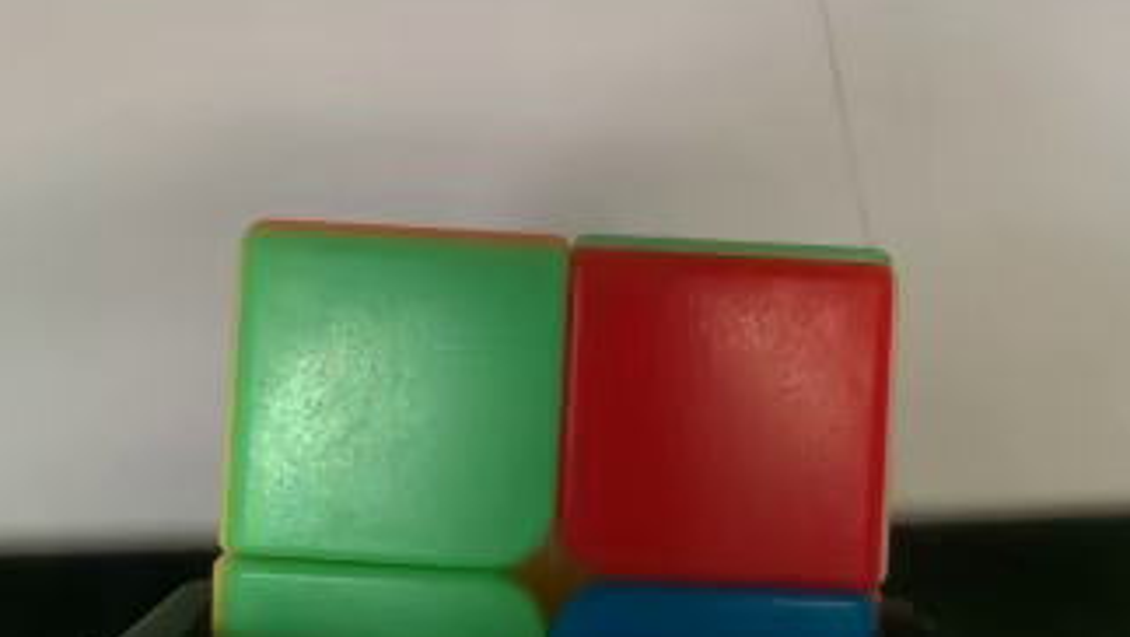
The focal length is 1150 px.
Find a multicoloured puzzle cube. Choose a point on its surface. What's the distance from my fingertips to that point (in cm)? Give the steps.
Where the fingertips would meet: pixel (547, 615), depth ≈ 9.9 cm
Multicoloured puzzle cube: pixel (544, 411), depth ≈ 8.4 cm
Forward = object depth - fingertip depth = 8.4 - 9.9 = -1.5 cm
Right of the fingertips ≈ 0.0 cm
Down from the fingertips ≈ -2.0 cm
Total distance = √(forward² + right² + down²) = √((-1.5)² + 0.0² + (-2.0)²) = 2.5 cm
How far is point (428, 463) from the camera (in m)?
0.084
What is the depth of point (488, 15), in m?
0.257
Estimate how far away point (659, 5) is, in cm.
26.6
